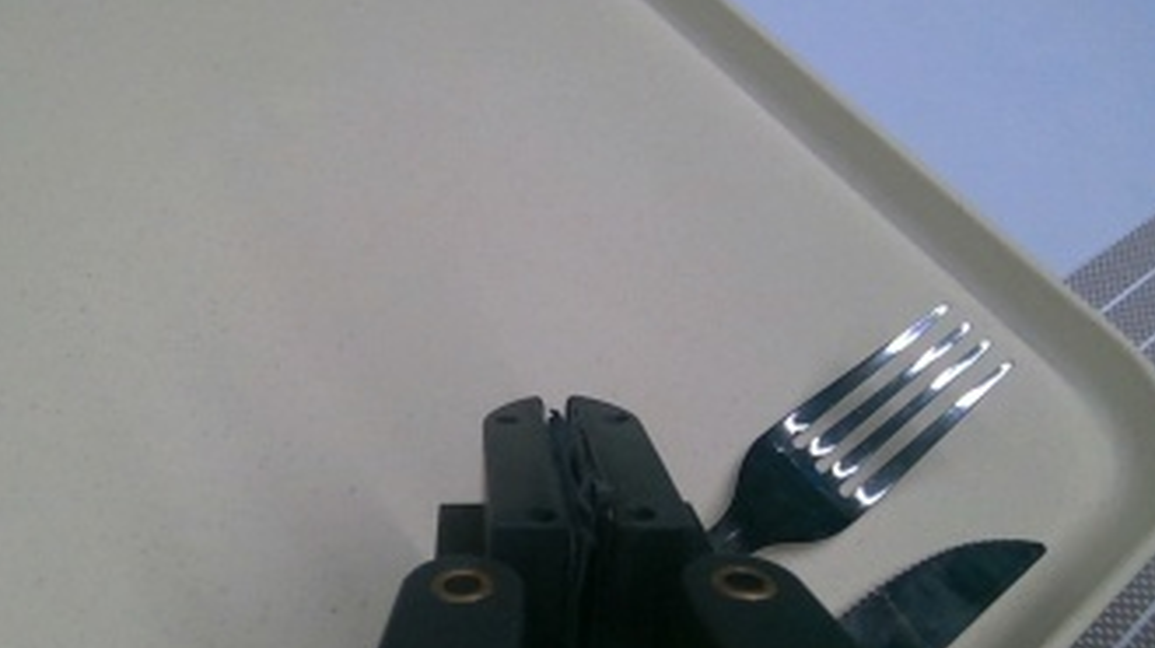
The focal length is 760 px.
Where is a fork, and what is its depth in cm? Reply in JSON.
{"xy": [803, 499], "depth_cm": 14.8}
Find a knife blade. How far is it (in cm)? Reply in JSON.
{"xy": [904, 621], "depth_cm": 13.9}
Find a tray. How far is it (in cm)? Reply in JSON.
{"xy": [183, 246], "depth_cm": 15.9}
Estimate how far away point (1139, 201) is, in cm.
22.7
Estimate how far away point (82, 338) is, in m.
0.145
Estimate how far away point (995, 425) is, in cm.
16.8
